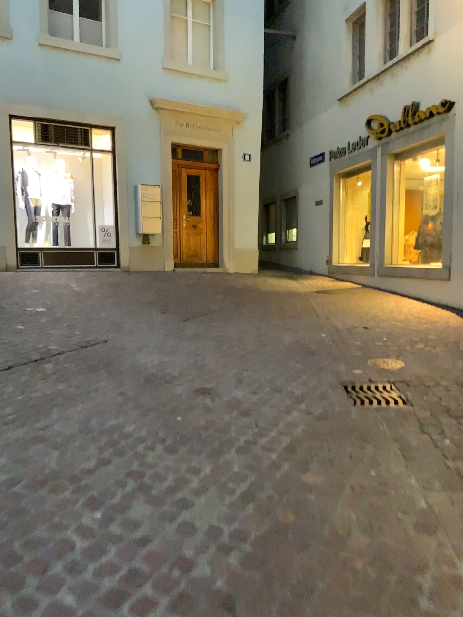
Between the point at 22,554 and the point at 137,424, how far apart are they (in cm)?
115

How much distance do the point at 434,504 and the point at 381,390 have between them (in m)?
1.47

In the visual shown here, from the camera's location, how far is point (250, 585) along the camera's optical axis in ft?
5.55

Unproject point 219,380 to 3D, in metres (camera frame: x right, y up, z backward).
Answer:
(-0.08, -0.58, -3.73)

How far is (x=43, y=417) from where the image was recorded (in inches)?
115

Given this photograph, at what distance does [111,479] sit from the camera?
229cm

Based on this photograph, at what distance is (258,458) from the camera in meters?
2.57

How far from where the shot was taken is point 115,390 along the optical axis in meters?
3.41

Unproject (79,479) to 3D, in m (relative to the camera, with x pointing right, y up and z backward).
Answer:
(-0.67, -0.79, -2.27)

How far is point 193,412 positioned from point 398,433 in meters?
1.20

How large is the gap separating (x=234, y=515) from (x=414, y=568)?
0.69m

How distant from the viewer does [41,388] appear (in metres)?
3.38

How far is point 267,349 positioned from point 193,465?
237cm

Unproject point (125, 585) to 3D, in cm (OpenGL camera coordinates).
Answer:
(-34, -92, -166)

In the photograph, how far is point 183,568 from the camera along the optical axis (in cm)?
175

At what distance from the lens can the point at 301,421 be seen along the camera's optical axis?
10.00ft

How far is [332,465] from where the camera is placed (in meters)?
2.53
